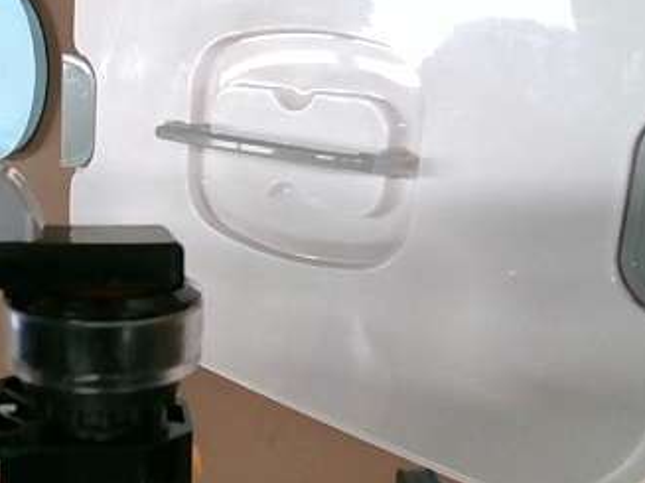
Question: Please determine how far apart the orange switch at (91, 413) and pixel (85, 204) are.
Options: 552 millimeters | 300 millimeters
Answer: 300 millimeters

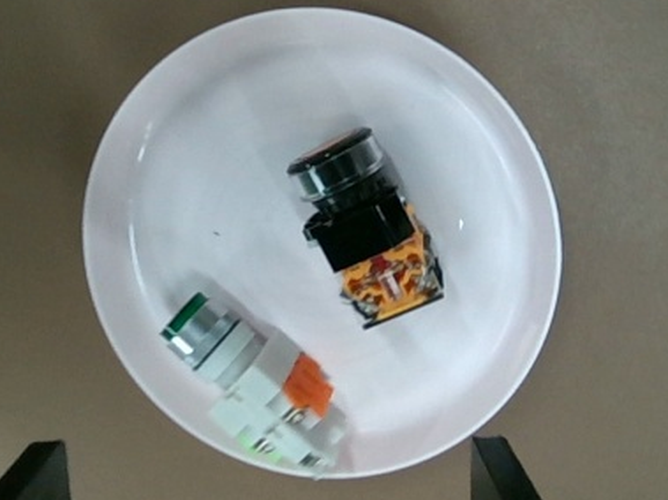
Question: Please determine how far apart pixel (612, 356) and the switch at (365, 231) are.
Options: 112 millimeters | 184 millimeters
Answer: 112 millimeters

